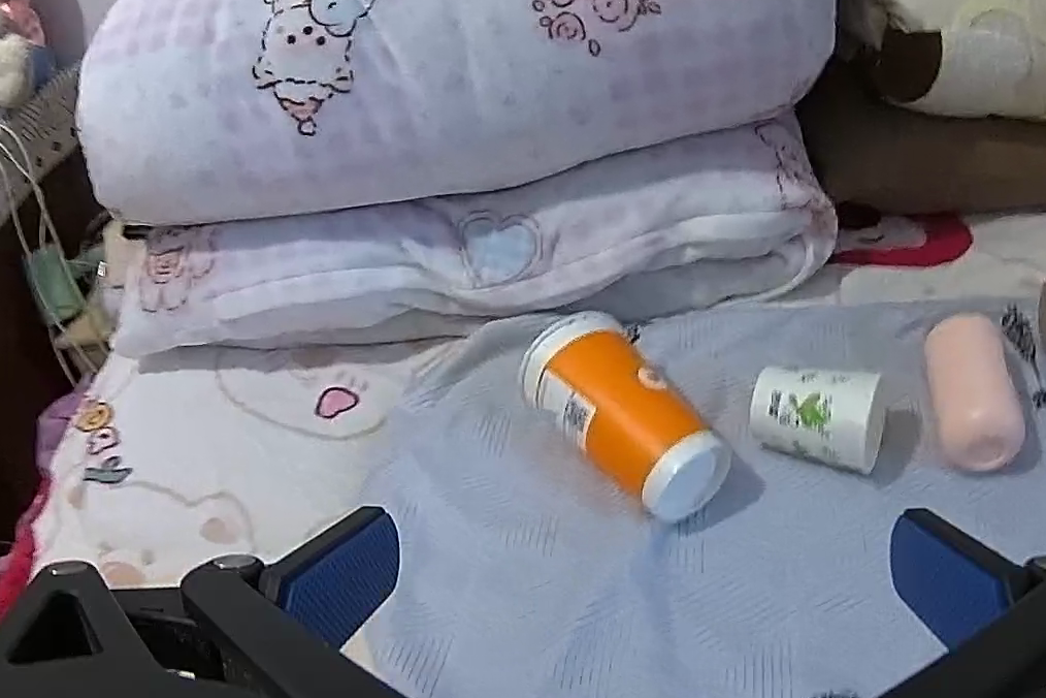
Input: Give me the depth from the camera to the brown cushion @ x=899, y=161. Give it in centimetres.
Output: 69.0 cm
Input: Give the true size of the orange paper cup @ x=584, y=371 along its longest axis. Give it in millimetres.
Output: 152 mm
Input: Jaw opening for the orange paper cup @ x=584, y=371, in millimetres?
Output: 68 mm
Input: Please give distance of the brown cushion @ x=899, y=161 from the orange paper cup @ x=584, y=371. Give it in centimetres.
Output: 39.4 cm
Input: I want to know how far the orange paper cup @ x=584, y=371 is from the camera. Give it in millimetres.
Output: 488 mm
